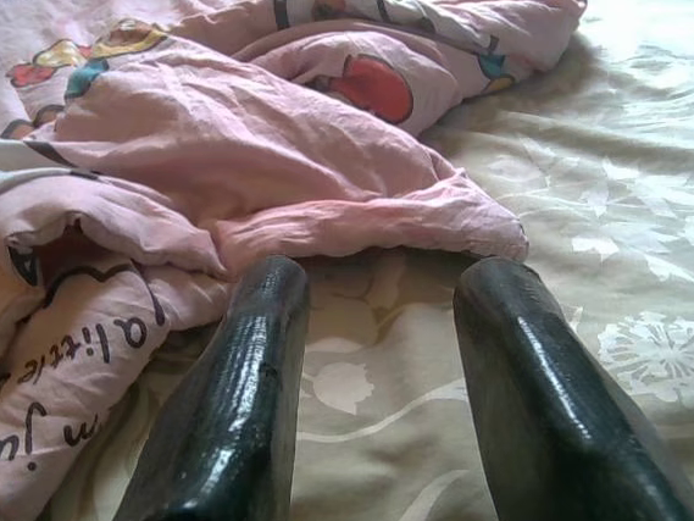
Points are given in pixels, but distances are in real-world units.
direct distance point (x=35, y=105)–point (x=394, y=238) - 366 millimeters.
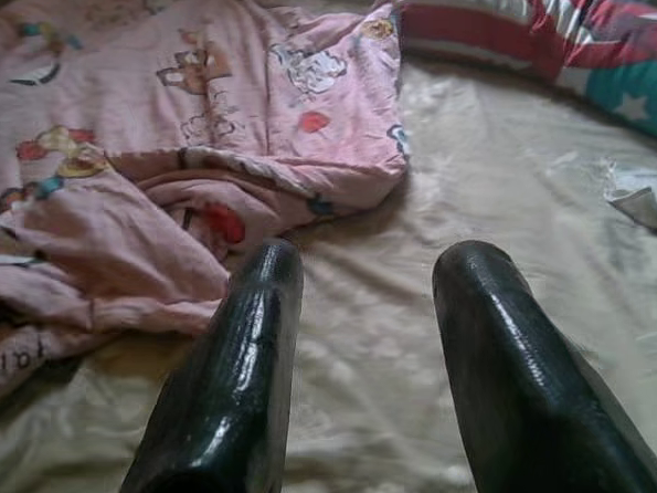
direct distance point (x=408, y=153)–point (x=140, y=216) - 407 millimeters.
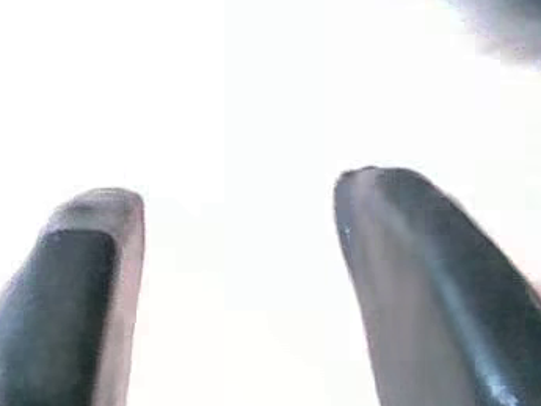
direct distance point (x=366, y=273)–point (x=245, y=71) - 188 millimeters.
